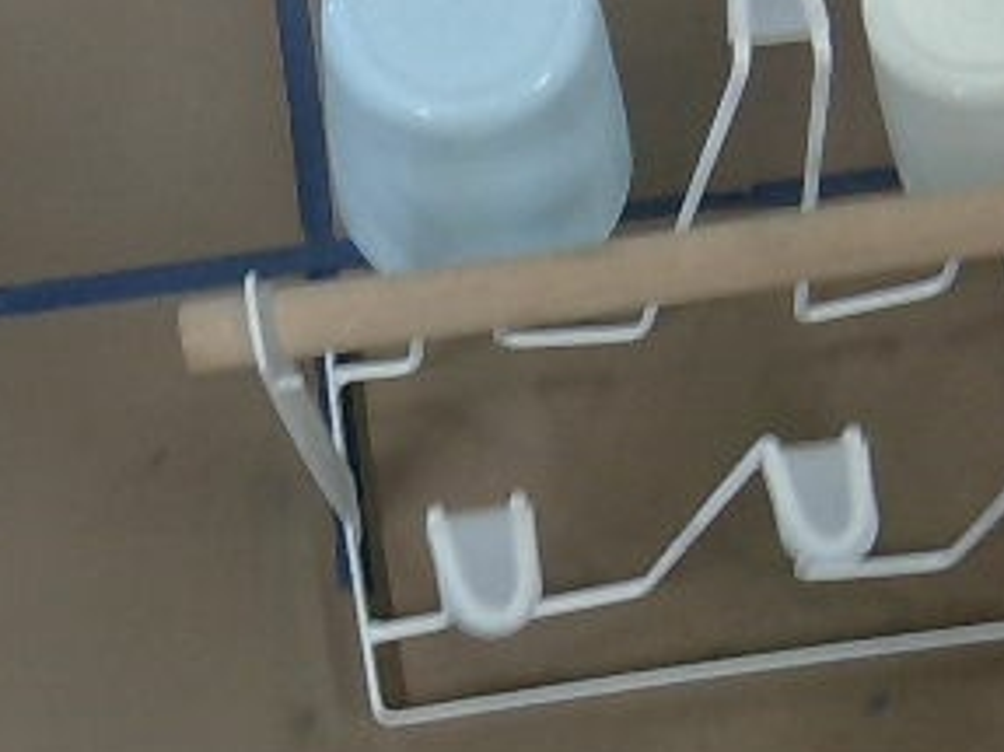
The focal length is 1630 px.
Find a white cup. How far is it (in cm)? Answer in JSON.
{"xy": [481, 148], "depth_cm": 33.2}
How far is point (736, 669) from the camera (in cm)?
46.7
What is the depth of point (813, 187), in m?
0.476
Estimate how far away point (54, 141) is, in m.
0.502
